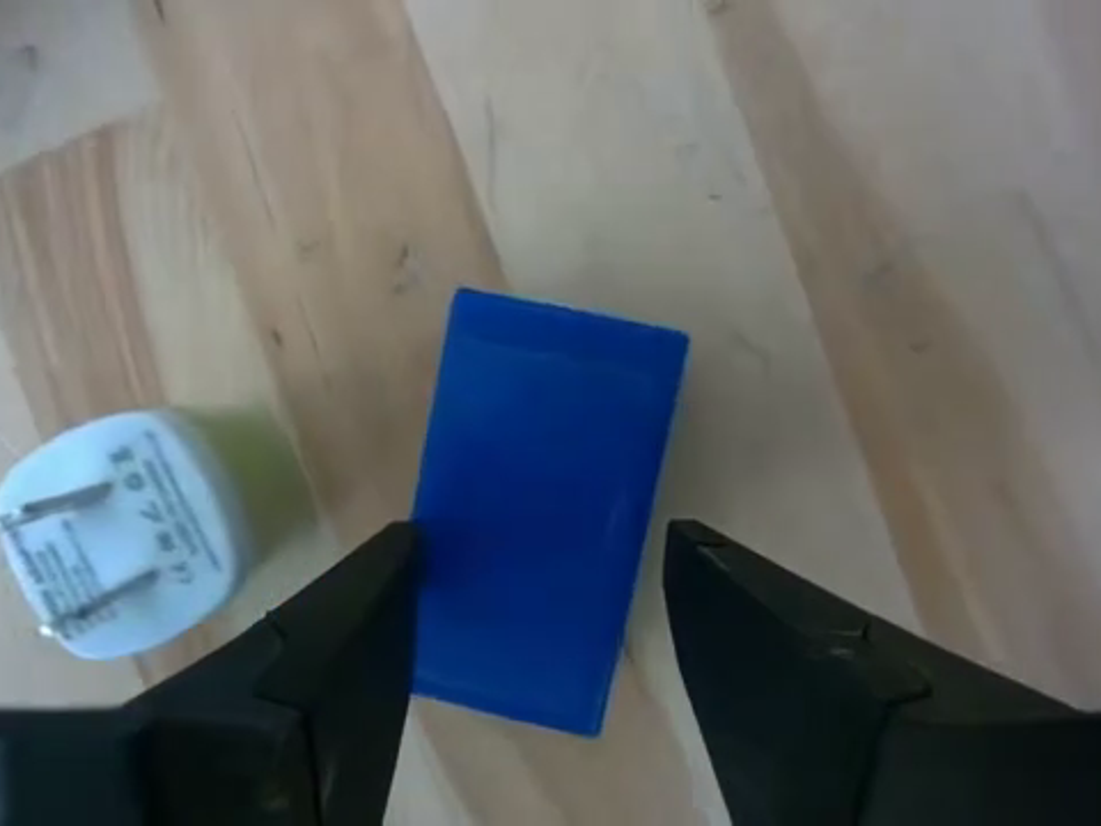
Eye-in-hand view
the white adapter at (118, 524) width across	3cm
